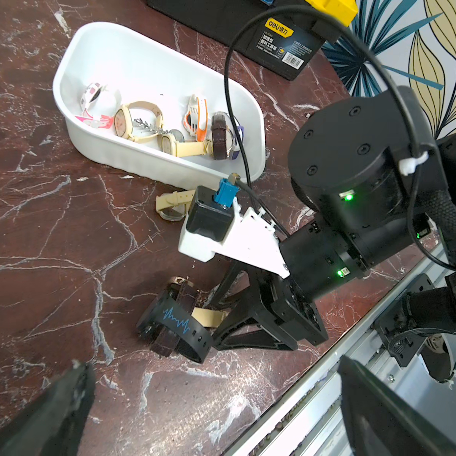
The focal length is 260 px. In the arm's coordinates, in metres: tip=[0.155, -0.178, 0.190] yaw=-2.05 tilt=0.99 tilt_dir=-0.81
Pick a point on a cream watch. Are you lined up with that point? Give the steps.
Cream watch: at (124, 121)
Spot straight below the gripper: (130, 362)
Gap right in the picture ≈ -0.045 m
Gap up in the picture ≈ 0.244 m
Picture right, in the arm's axes = (cos(yaw), sin(yaw)) = (cos(-2.05), sin(-2.05)) = (-0.461, -0.887)
Picture up, in the arm's axes = (-sin(yaw), cos(yaw)) = (0.887, -0.461)
Move = gap right × picture right + gap up × picture up = -0.045 × (-0.461, -0.887) + 0.244 × (0.887, -0.461) = (0.237, -0.073) m
New position = tip + move = (0.155, -0.178) + (0.237, -0.073) = (0.392, -0.251) m
Distance to move = √(0.237² + (-0.073)²) = 0.248 m
Lined up (within 0.02 m)? 0.248 ≥ 0.02, so no
